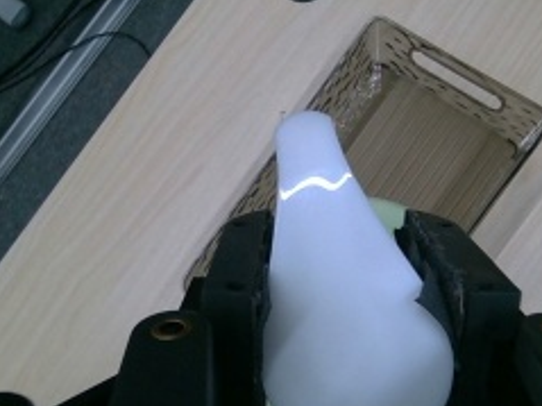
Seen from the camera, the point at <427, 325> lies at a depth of 3.1 in.
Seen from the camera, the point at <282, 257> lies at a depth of 3.8 in.
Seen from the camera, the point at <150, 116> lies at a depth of 19.6 in.
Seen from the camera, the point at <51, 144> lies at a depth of 49.5 in.
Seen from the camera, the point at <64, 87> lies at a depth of 50.1 in.
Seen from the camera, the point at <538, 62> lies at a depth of 16.5 in.
